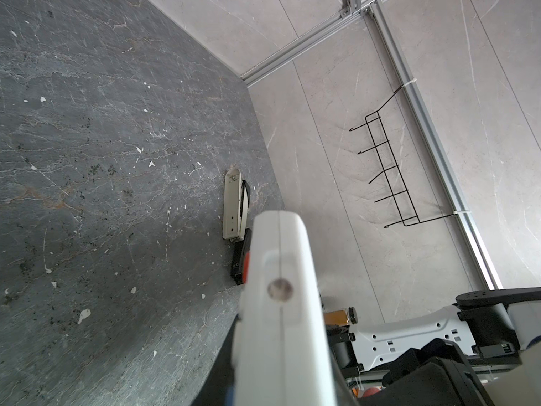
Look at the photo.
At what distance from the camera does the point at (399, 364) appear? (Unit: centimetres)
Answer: Roughly 18.2 centimetres.
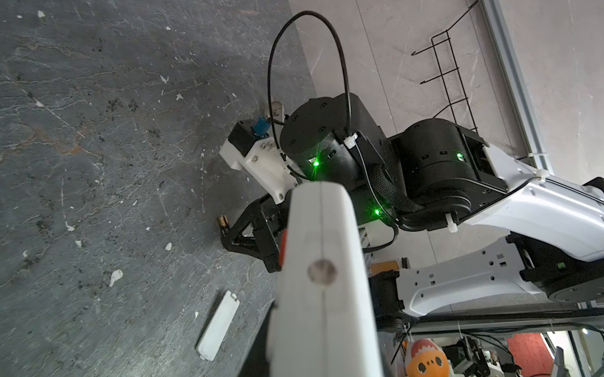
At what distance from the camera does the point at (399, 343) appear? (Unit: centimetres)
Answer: Roughly 81.0 centimetres.
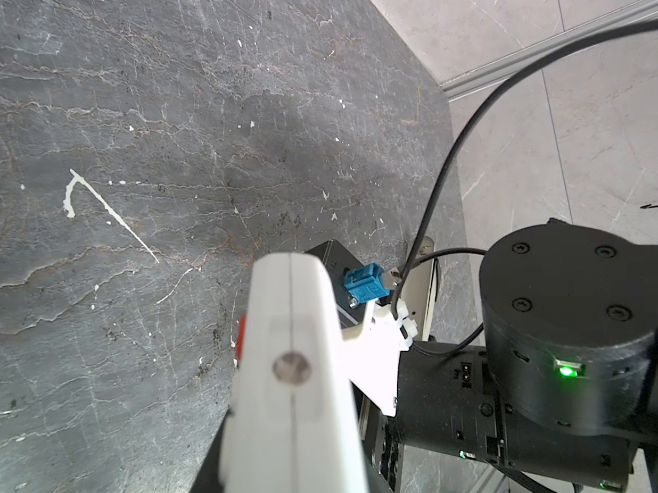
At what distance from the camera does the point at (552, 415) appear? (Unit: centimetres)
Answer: Roughly 16.8 centimetres.
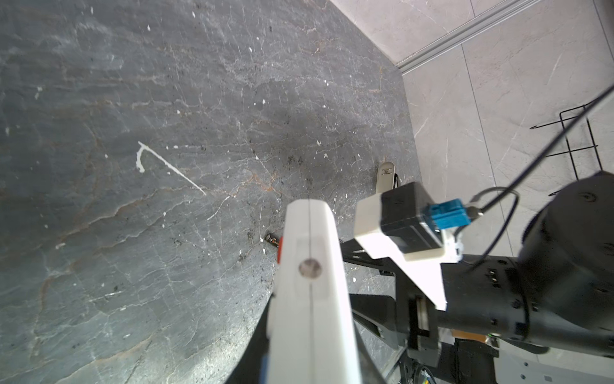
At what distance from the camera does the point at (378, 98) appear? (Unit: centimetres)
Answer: Roughly 58.1 centimetres.
